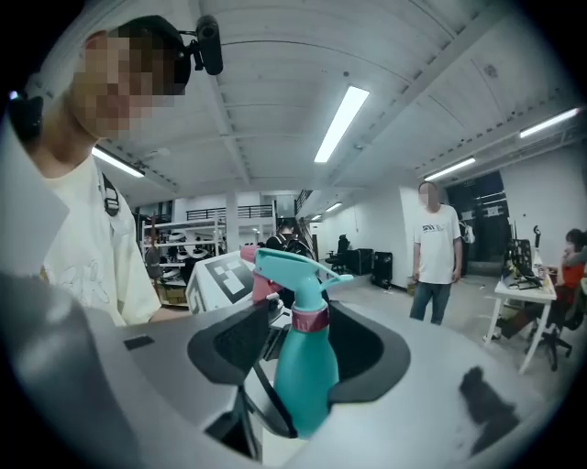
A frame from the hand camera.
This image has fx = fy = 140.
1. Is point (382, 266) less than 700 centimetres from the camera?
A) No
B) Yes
B
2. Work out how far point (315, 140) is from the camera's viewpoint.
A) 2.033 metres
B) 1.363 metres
A
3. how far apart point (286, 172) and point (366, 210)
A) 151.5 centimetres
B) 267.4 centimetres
B
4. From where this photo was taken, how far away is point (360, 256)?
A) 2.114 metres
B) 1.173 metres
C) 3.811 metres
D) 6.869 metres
C
